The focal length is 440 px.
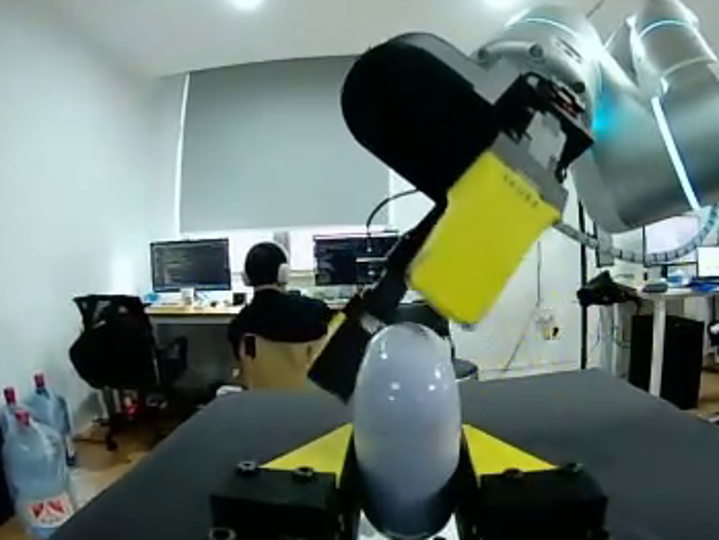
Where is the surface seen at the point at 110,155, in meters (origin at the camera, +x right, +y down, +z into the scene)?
(-1.724, -0.764, 2.549)

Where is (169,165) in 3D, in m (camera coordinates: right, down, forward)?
(-1.463, -0.781, 3.035)

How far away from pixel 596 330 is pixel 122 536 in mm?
3020

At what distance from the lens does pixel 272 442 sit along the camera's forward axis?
0.498m

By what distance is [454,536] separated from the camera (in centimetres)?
27.4

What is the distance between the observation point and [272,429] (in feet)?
1.771

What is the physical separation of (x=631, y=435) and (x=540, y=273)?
2704 mm

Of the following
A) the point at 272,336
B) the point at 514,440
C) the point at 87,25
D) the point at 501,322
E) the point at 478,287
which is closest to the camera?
the point at 478,287

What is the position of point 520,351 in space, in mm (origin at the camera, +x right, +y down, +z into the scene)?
(1135, 586, 2906)

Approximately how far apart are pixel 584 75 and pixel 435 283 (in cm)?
21.0

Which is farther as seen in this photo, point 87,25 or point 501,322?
point 501,322

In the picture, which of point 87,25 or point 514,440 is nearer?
point 514,440

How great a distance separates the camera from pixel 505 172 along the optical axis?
0.102 m

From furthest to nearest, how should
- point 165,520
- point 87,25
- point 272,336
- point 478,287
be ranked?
1. point 87,25
2. point 272,336
3. point 165,520
4. point 478,287

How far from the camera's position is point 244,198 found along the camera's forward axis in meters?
2.993

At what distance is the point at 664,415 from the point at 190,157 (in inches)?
128.02

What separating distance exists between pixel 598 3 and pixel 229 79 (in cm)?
262.9

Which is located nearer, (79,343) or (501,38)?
(501,38)

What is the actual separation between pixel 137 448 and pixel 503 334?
8.121 feet

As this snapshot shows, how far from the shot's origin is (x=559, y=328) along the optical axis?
9.471ft

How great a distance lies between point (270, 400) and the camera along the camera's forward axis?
66.4cm

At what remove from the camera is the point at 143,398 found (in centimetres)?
213.3

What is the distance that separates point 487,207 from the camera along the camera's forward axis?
100mm
